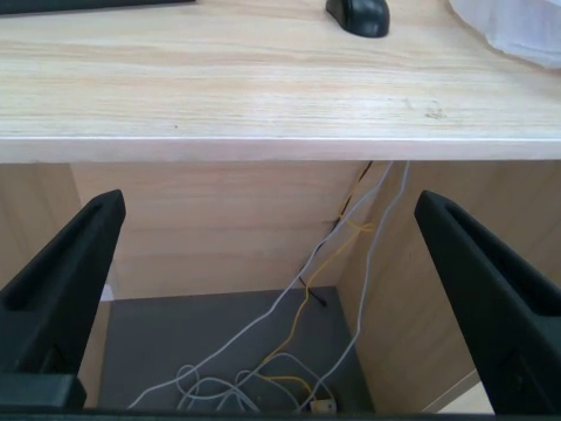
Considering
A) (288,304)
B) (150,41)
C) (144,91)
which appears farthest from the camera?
(288,304)

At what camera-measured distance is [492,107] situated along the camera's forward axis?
0.968 feet

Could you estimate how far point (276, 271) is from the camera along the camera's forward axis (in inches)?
48.80

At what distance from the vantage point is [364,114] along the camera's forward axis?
0.26 metres

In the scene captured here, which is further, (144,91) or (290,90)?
(290,90)

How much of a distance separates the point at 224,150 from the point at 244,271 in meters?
1.03

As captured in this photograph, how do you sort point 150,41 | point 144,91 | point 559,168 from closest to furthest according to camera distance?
point 144,91, point 150,41, point 559,168

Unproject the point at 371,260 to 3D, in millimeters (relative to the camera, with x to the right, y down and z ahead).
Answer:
(252, 141, 1111)

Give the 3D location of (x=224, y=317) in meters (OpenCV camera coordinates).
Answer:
(-0.177, 0.342, 1.215)

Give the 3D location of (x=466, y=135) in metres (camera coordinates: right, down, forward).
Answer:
(0.118, -0.048, 0.257)

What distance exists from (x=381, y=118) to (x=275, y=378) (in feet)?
3.35

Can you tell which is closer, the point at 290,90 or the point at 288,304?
the point at 290,90

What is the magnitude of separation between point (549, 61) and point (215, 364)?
103.9 centimetres

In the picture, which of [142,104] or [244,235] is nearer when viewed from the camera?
[142,104]

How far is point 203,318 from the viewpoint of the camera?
1203mm

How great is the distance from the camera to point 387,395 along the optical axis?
3.478 feet

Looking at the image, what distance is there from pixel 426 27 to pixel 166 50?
10.94 inches

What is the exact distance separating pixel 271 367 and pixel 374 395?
30.2 cm

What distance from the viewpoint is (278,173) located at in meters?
0.94

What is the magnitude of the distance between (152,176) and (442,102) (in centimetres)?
70.5

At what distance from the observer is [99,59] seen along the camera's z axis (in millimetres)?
271

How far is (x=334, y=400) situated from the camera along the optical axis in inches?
43.90

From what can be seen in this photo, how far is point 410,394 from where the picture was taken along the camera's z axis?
3.141ft
